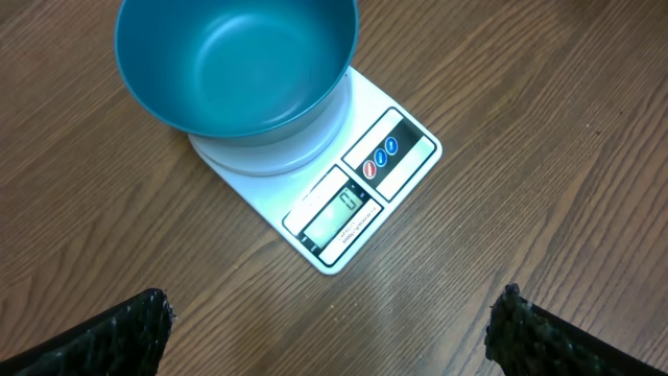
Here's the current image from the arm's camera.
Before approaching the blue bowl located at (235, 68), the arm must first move eight centimetres left and four centimetres up.
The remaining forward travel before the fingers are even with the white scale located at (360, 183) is nineteen centimetres.
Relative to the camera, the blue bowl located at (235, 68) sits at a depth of twenty-nine centimetres.
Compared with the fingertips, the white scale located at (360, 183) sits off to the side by two centimetres right.
